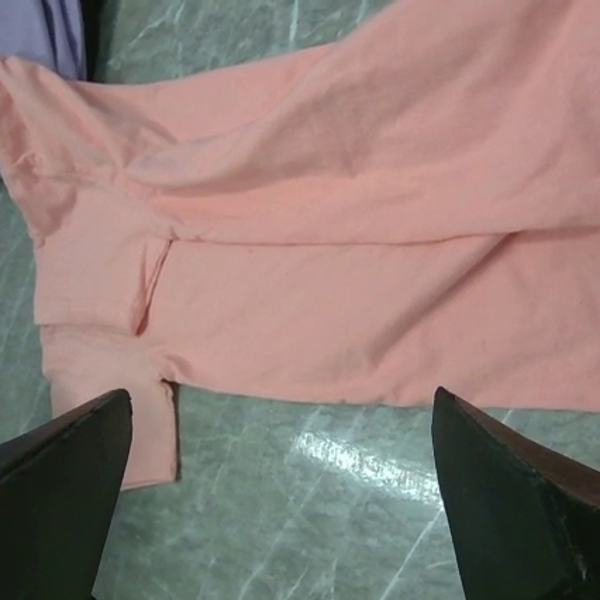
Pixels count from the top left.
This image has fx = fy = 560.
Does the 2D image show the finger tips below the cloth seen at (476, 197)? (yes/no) Yes.
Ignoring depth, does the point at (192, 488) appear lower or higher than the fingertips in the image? Lower.
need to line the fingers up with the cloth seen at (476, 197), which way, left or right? Right.
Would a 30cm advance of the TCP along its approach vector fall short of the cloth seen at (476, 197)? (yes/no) No.
